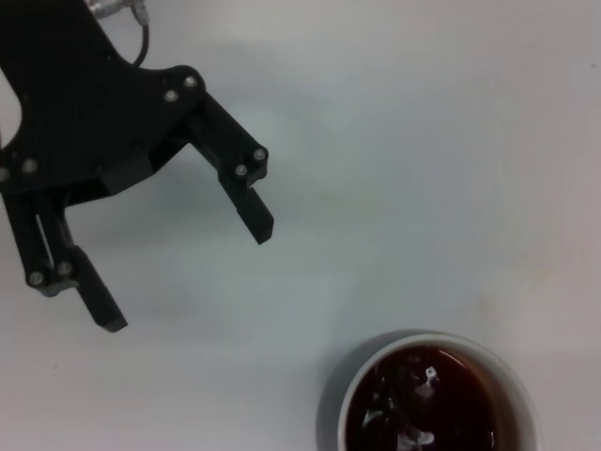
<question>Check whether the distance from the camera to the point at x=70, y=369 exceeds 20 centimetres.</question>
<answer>Yep</answer>
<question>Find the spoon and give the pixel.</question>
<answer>Spoon not found</answer>
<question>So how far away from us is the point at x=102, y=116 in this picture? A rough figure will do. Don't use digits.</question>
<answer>Twenty-four centimetres</answer>
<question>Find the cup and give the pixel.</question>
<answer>x=432, y=340</answer>
